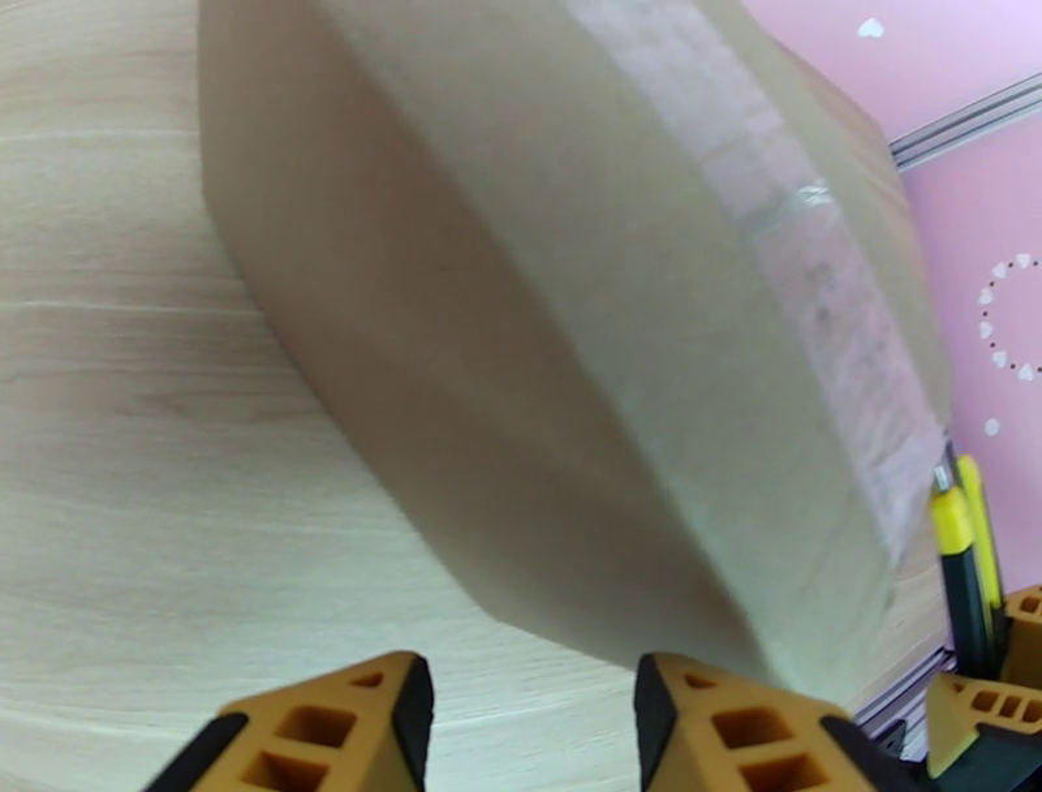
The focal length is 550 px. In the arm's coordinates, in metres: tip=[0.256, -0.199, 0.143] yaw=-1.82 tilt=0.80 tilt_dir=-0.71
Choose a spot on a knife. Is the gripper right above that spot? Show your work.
Knife: pixel (964, 559)
Where the gripper would land: (393, 588)
Offset right in the image ≈ 0.131 m
Offset up in the image ≈ 0.008 m
Image right, in the arm's axes = (cos(yaw), sin(yaw)) = (cos(-1.82), sin(-1.82)) = (-0.247, -0.969)
Image up, in the arm's axes = (-sin(yaw), cos(yaw)) = (0.969, -0.247)
Move = offset right × image right + offset up × image up = 0.131 × (-0.247, -0.969) + 0.008 × (0.969, -0.247) = (-0.025, -0.129) m
New position = tip + move = (0.256, -0.199) + (-0.025, -0.129) = (0.231, -0.328) m
Distance to move = √((-0.025)² + (-0.129)²) = 0.131 m
Lined up (within 0.02 m)? 0.131 ≥ 0.02, so no
